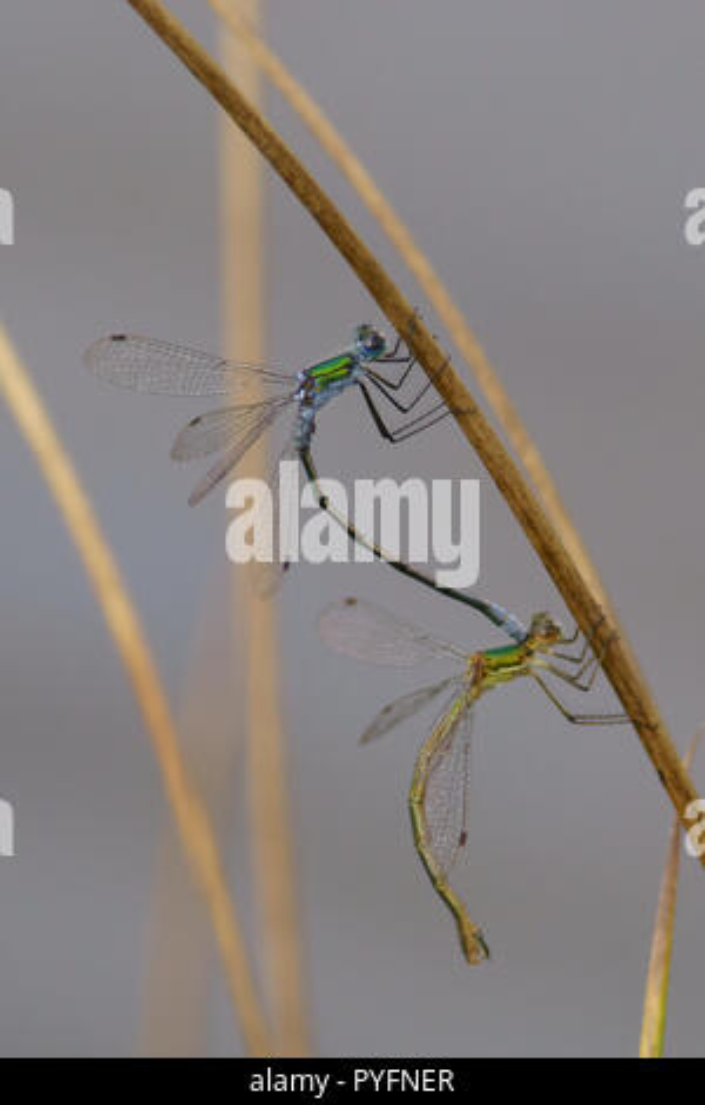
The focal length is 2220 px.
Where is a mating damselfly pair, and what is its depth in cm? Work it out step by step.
Position in the image: (363, 617)
Opposite edges: (151, 339), (485, 955)
Size in the image = √((485 − 151)² + (955 − 339)²) = 701 px
Physical size ≈ 6.6 cm
Distance from the camera = focal length × physical size ÷ size in the image = 2220 × 6.6 ÷ 701 = 20.9 cm
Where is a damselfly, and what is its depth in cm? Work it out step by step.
Position in the image: (457, 718)
Opposite edges: (457, 647), (466, 958)
Size in the image = √((466 − 457)² + (958 − 647)²) = 311 px
Physical size ≈ 2.9 cm
Distance from the camera = focal length × physical size ÷ size in the image = 2220 × 2.9 ÷ 311 = 20.7 cm
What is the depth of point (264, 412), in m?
0.222
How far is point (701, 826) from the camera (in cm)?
16.5
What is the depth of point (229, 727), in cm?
21.9
